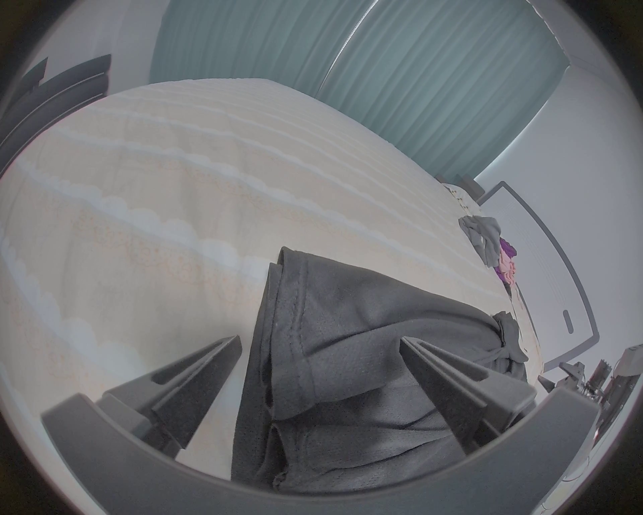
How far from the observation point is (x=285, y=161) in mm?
186

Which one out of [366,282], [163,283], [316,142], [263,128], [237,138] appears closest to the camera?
[163,283]

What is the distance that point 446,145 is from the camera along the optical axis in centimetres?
117.7

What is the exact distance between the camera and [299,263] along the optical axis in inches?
4.48

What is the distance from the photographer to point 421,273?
19.6cm

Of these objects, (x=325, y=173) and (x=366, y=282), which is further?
(x=325, y=173)

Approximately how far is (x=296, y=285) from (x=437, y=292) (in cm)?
18.6

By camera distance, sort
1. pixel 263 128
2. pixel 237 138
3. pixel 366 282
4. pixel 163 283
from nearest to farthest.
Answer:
pixel 163 283 → pixel 366 282 → pixel 237 138 → pixel 263 128

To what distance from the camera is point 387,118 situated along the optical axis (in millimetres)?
1111

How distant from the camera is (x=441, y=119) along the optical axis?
3.308 ft

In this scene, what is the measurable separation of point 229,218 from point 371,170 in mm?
315

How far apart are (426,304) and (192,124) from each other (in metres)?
0.334

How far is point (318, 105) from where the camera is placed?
0.669m

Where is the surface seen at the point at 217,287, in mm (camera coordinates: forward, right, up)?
(84, -55, -16)

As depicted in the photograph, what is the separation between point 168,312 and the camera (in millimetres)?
65

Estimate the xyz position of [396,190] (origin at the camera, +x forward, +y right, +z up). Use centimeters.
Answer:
(33.0, 15.8, 14.0)

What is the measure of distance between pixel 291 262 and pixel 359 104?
155.2cm

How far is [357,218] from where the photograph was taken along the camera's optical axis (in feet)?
0.615

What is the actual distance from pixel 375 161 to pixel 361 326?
41.6 centimetres

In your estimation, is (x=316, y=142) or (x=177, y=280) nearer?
(x=177, y=280)

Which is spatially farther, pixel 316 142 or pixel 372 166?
pixel 372 166

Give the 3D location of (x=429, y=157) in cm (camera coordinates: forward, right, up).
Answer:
(131.8, 101.3, 93.4)

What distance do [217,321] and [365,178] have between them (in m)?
0.289
